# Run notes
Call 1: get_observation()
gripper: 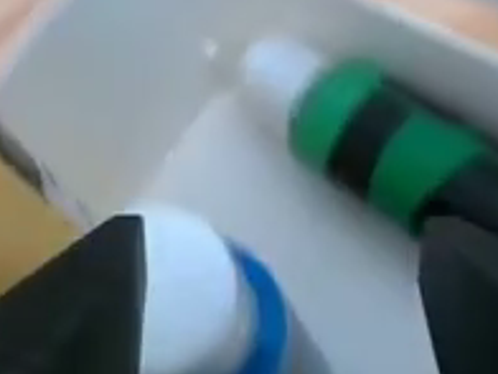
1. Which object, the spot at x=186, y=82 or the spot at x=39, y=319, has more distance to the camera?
The spot at x=186, y=82
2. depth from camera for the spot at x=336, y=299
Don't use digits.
Twenty-three centimetres
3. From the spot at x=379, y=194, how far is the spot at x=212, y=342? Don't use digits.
Eight centimetres
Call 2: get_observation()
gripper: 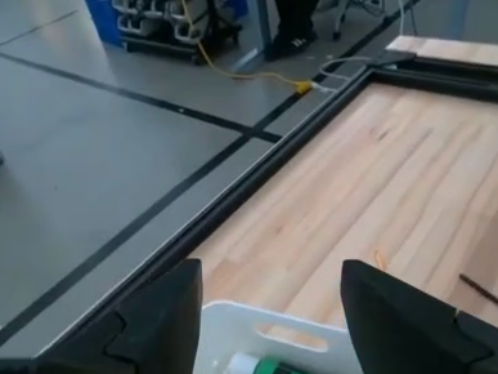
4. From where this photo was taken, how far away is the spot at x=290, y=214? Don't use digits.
Forty-nine centimetres
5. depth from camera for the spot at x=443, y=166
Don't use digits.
Fifty-one centimetres
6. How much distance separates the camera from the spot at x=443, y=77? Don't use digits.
Sixty-four centimetres
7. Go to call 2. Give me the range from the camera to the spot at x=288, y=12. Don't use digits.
Two hundred seventy-eight centimetres
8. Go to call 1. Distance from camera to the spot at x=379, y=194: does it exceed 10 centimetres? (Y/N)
Y
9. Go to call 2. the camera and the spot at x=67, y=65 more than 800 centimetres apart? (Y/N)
N
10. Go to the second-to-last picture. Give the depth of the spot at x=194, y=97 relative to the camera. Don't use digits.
Twenty-six centimetres
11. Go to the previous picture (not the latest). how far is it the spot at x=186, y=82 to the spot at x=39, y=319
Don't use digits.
Eighteen centimetres
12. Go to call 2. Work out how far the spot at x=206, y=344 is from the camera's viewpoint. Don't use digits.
Thirty-three centimetres
